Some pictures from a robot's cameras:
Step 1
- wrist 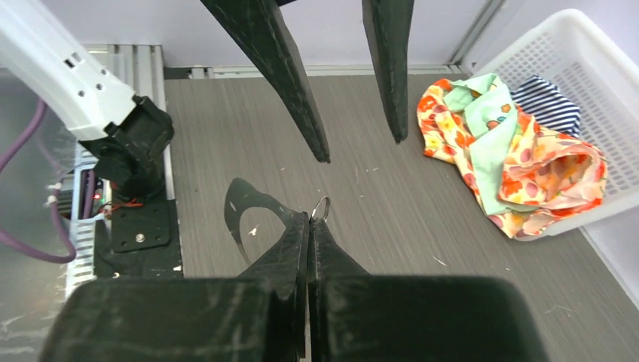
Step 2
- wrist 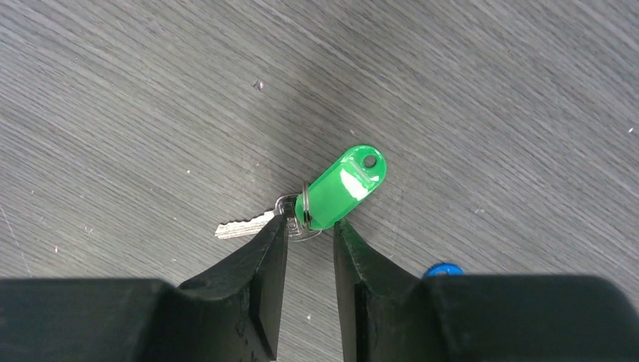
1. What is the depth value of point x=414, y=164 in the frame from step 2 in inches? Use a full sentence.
The distance between the camera and point x=414, y=164 in the frame from step 2 comes out to 5.9 in.
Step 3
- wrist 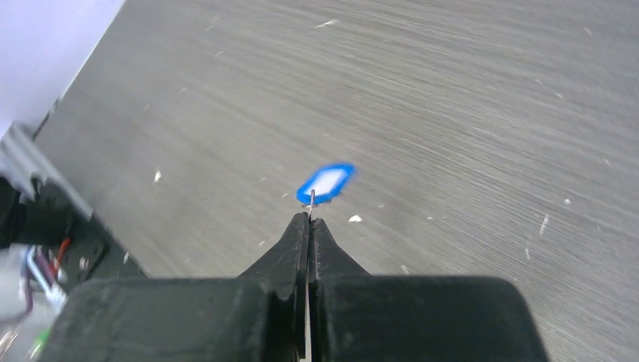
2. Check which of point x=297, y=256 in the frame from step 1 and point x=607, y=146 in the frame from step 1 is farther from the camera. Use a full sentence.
For point x=297, y=256 in the frame from step 1 versus point x=607, y=146 in the frame from step 1, the deeper object is point x=607, y=146 in the frame from step 1.
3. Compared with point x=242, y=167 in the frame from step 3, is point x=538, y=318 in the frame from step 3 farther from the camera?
No.
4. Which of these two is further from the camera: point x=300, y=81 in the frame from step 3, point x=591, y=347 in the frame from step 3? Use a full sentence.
Given point x=300, y=81 in the frame from step 3 and point x=591, y=347 in the frame from step 3, the farther one from the lens is point x=300, y=81 in the frame from step 3.
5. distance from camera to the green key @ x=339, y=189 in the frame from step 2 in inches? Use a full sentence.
From the lens, the green key @ x=339, y=189 in the frame from step 2 is about 5.8 in away.
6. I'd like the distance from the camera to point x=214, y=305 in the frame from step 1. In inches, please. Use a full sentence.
Relative to the camera, point x=214, y=305 in the frame from step 1 sits at a depth of 1.3 in.
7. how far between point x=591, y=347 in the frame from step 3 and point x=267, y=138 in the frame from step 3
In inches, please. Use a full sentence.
In the real scene, point x=591, y=347 in the frame from step 3 and point x=267, y=138 in the frame from step 3 are separated by 13.3 in, point to point.
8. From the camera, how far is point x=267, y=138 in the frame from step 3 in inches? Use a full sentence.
Point x=267, y=138 in the frame from step 3 lies at roughly 15.0 in from the camera.
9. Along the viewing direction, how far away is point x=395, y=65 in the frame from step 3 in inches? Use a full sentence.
The distance between the camera and point x=395, y=65 in the frame from step 3 comes out to 13.5 in.
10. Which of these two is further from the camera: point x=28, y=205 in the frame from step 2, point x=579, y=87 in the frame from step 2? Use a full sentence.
Between point x=28, y=205 in the frame from step 2 and point x=579, y=87 in the frame from step 2, the one lying at greater depth is point x=28, y=205 in the frame from step 2.
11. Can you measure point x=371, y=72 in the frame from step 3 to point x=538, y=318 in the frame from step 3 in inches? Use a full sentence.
distance from point x=371, y=72 in the frame from step 3 to point x=538, y=318 in the frame from step 3 is roughly 10.6 in
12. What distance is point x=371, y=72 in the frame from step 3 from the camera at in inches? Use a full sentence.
Point x=371, y=72 in the frame from step 3 appears at a camera distance of 13.9 in.
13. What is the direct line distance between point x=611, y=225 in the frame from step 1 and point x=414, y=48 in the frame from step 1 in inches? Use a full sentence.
Measured in 3D, the distance from point x=611, y=225 in the frame from step 1 to point x=414, y=48 in the frame from step 1 is 22.0 in.
